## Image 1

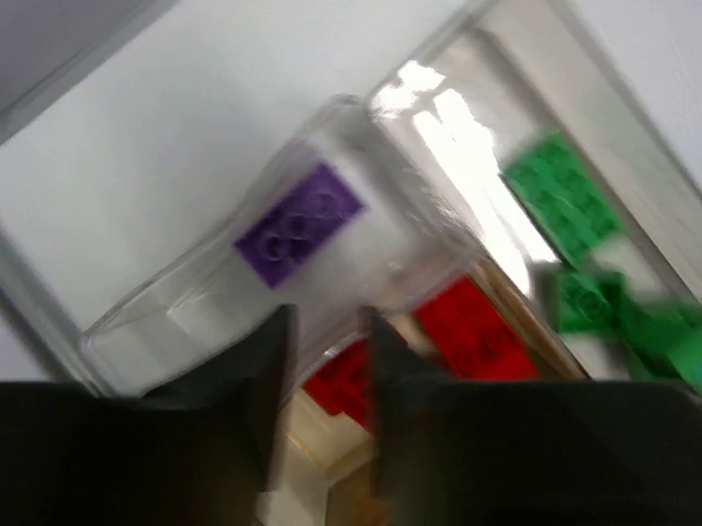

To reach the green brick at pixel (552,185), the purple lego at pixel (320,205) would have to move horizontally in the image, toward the right.
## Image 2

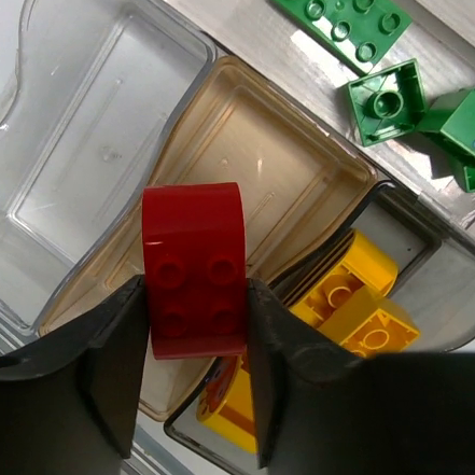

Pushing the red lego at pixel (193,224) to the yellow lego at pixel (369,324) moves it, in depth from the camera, farther
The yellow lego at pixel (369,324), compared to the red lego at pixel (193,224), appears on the right side in the image.
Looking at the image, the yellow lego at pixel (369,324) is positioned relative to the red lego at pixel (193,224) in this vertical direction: down.
